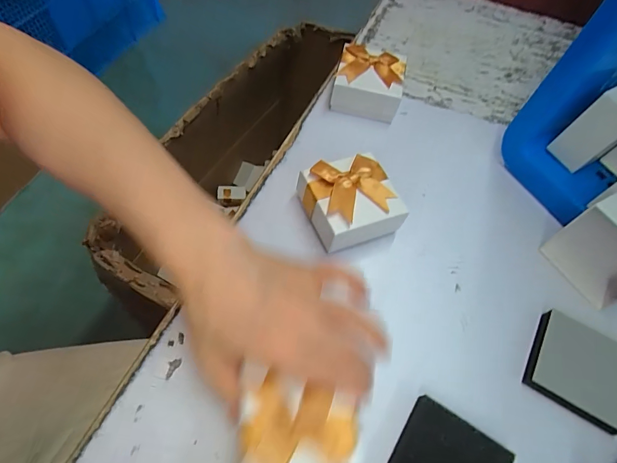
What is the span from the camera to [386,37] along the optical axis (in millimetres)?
506

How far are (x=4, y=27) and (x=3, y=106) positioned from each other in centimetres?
5.1

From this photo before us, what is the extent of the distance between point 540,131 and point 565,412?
0.249 meters

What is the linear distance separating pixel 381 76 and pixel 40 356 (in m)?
0.476

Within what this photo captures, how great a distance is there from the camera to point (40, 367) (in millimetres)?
397

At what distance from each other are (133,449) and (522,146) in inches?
16.62

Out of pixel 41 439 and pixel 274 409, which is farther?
pixel 41 439

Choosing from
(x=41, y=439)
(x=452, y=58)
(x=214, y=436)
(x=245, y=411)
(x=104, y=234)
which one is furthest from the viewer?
(x=104, y=234)

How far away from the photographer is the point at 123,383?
26.1cm

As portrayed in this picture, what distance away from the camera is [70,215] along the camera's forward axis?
1087 millimetres

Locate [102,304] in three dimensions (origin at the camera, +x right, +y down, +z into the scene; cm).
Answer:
(-61.7, 21.9, 112.1)

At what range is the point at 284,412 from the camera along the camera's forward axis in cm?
22.7

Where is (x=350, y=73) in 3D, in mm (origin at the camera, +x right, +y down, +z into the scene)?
(44, -168, 419)

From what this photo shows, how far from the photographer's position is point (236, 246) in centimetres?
24.2

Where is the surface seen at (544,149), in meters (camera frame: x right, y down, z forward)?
(0.226, -0.078, 0.388)

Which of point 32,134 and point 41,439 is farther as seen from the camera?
point 41,439

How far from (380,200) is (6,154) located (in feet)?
3.762

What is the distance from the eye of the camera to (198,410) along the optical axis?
0.846 ft

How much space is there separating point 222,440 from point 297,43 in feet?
2.982

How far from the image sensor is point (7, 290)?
1079 mm

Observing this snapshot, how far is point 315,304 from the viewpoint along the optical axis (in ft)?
0.783

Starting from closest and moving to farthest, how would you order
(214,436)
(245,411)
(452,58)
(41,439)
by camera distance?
(245,411) → (214,436) → (41,439) → (452,58)

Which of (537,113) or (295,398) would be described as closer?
(295,398)
